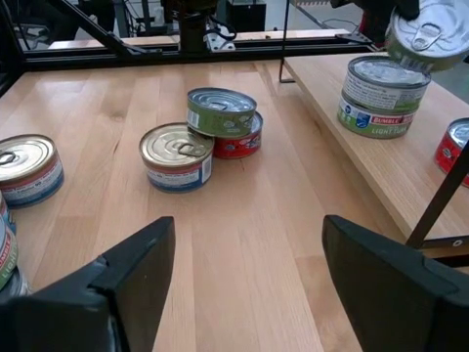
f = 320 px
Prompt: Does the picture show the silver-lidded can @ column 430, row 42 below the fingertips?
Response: No.

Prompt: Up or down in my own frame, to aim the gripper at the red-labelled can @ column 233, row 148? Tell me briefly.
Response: You'd move down.

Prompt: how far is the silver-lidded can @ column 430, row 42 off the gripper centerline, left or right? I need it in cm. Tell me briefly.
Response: Best guess: 20.4 centimetres right.

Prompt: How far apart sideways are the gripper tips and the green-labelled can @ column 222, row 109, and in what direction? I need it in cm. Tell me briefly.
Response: My estimate is 0.4 centimetres left.

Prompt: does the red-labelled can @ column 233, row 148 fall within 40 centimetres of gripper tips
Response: yes

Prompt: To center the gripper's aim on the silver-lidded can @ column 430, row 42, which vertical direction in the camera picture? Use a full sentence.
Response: Go up to aim at the silver-lidded can @ column 430, row 42.

